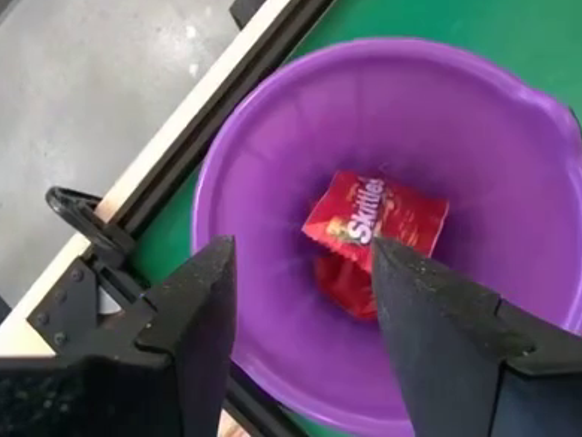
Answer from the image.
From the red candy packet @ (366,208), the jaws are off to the left as seen in the photo.
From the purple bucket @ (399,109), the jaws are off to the left as seen in the photo.
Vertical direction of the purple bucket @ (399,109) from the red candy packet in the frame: up
